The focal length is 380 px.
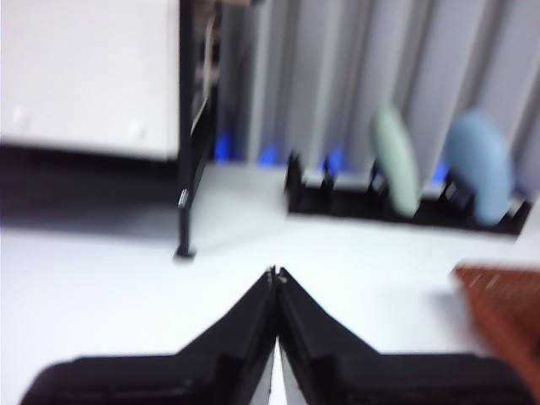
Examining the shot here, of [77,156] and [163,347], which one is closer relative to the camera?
[163,347]

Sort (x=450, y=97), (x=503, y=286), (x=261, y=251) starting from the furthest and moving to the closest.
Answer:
(x=450, y=97), (x=261, y=251), (x=503, y=286)

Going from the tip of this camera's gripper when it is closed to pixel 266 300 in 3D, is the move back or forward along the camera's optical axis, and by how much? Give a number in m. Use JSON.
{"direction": "back", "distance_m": 0.030}

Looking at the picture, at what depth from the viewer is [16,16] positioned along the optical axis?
0.35 m

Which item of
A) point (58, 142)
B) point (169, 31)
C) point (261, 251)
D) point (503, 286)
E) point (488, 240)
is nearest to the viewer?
point (169, 31)

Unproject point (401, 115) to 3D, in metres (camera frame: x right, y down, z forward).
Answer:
(0.271, -0.191, 0.836)

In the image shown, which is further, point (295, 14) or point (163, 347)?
point (295, 14)

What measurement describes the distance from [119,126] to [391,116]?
38.1cm

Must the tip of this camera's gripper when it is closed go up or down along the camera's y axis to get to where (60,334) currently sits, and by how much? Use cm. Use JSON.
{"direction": "down", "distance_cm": 9.7}

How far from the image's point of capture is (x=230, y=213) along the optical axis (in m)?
0.61

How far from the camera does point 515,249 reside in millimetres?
625

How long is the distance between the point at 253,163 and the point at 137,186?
0.42m

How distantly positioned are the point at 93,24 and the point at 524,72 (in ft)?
2.59

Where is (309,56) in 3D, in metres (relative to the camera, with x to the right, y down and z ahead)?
(0.063, -0.282, 0.738)

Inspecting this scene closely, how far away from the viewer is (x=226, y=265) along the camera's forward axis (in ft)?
1.60

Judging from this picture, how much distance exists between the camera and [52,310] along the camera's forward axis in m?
0.39

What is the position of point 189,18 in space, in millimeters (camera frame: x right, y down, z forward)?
(-82, -173, 362)

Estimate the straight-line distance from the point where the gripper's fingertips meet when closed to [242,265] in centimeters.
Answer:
36.8

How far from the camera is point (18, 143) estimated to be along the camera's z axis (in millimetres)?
407

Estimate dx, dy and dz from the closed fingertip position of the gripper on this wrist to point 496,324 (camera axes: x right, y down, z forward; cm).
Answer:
(20.4, 8.6, 22.5)

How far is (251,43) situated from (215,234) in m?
0.40

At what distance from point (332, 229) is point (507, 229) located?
0.996 ft

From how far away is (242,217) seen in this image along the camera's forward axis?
60.6cm

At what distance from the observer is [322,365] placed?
64mm

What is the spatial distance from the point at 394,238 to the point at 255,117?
36.9cm

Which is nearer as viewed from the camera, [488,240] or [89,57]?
[89,57]

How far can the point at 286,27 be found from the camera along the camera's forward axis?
73.4cm
